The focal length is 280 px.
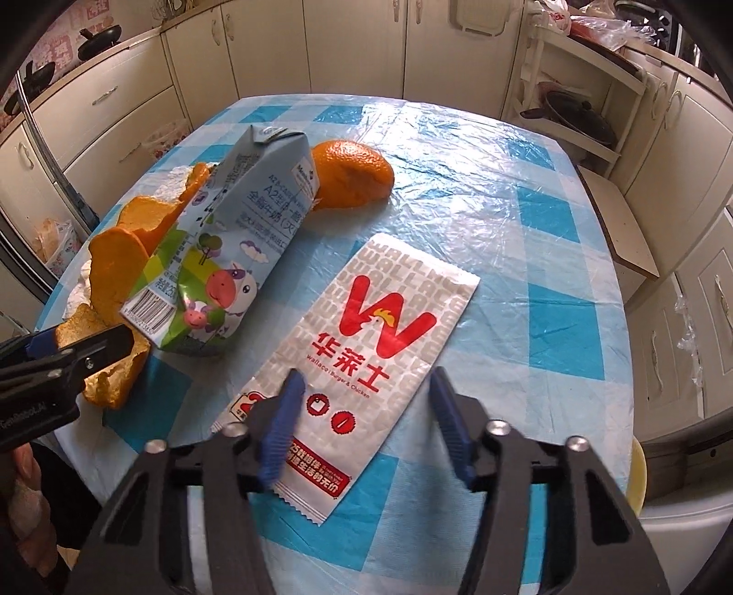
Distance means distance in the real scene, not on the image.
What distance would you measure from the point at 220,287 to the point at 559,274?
0.198m

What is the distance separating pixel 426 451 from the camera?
108mm

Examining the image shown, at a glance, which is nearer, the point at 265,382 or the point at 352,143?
the point at 265,382

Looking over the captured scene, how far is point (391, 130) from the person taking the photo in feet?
0.829

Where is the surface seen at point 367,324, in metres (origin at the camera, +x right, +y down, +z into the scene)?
(0.000, 0.009, 0.139)

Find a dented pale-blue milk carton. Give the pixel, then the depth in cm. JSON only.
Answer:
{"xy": [229, 256], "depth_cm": 11.4}

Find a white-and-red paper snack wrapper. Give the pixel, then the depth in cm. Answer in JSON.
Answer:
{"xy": [367, 348], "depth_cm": 13.3}

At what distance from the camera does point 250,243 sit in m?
0.122

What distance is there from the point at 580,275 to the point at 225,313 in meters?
0.218

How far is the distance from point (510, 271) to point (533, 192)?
109mm

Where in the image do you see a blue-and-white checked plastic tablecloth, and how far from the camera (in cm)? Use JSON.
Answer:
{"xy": [527, 220], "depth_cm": 18.3}

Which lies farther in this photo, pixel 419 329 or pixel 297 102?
pixel 297 102

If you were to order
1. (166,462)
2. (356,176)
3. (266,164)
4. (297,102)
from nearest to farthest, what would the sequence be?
(166,462) → (266,164) → (356,176) → (297,102)

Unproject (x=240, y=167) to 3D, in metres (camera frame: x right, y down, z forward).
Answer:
(-0.064, -0.070, 0.120)

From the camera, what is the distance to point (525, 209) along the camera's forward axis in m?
0.190

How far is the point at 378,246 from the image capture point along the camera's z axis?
6.55 inches

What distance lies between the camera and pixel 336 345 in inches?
5.23

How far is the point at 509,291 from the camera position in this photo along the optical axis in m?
0.150

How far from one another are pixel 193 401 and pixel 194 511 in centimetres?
5.7

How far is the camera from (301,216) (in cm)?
14.3
